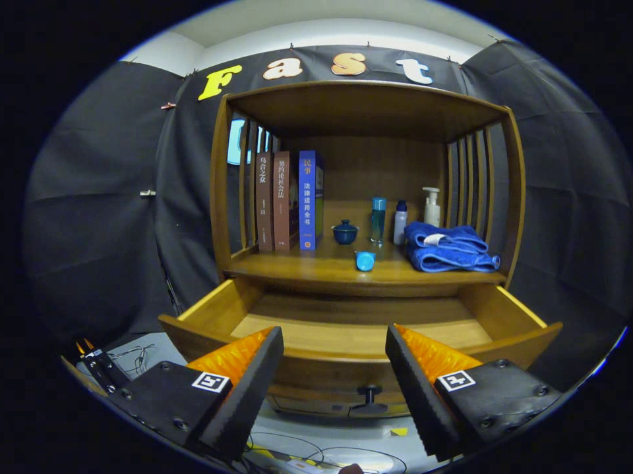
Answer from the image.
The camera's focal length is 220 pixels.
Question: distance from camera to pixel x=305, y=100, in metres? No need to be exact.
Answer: 0.34 m.

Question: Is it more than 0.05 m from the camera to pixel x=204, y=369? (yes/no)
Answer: Yes.

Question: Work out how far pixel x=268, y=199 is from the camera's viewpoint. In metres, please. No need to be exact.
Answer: 0.48 m.

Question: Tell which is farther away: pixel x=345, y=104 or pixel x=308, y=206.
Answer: Pixel x=308, y=206.

